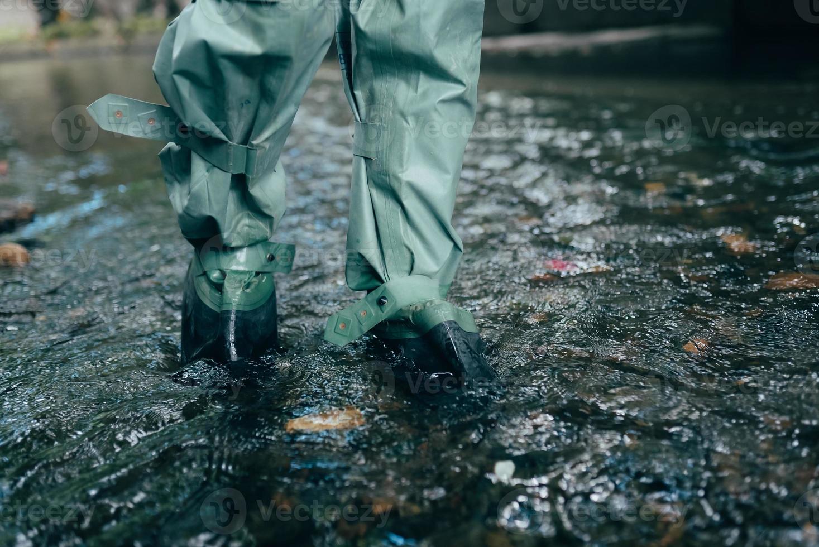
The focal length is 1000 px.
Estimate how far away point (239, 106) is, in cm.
110.2
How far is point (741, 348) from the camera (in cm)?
114.5
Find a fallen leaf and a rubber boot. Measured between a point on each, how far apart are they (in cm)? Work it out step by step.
Fallen leaf: at (327, 421), depth ≈ 105.5 cm
Rubber boot: at (445, 358), depth ≈ 110.4 cm
Difference in the image plane ≈ 14.1 cm
Depth difference = 110.4 - 105.5 = 4.9 cm
Distance = sqrt(difference in the image plane^2 + depth difference^2) = sqrt(14.1^2 + 4.9^2) = 14.9 cm
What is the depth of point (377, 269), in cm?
114.1
